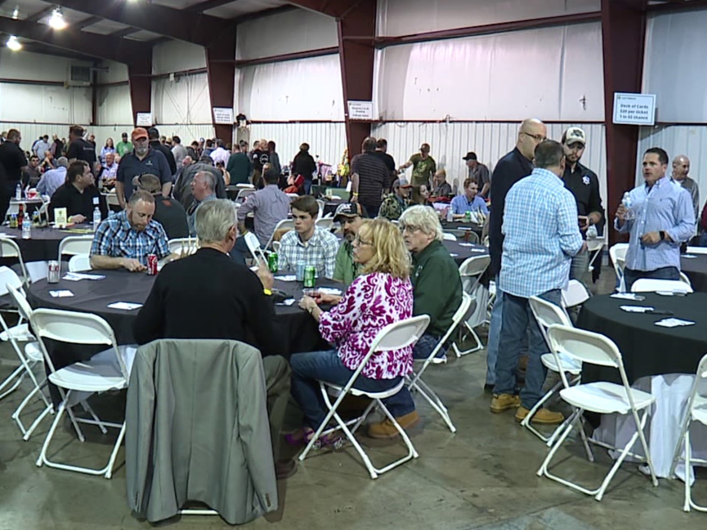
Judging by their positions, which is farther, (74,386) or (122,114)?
(122,114)

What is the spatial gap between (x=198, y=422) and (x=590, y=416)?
2216mm

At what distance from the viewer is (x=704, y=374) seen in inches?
136

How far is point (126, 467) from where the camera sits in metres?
3.32

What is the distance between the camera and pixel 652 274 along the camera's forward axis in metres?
5.72

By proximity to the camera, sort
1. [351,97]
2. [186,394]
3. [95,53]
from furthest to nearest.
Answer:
[95,53] → [351,97] → [186,394]

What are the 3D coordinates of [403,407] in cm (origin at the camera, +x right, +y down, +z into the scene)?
(26, 75, 447)

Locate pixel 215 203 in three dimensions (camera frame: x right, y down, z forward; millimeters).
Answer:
(-575, -256, 3572)

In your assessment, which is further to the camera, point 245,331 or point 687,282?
point 687,282

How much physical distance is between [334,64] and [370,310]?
13.2m

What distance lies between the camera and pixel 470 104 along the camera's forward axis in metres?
13.4

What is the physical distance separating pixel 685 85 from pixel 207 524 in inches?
345

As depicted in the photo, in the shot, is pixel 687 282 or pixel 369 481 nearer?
pixel 369 481

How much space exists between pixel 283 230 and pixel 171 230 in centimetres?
87

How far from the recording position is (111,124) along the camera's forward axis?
2701 cm

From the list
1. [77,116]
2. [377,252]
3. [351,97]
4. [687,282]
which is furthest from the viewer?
[77,116]

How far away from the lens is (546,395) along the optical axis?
14.8ft

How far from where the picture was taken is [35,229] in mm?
7164

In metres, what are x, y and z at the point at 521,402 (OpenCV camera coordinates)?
(0.96, 0.78, 4.82)

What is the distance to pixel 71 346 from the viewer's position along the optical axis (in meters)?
4.21

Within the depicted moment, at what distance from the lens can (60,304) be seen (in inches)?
160

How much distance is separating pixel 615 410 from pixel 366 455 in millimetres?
1192

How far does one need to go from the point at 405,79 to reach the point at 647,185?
934 centimetres
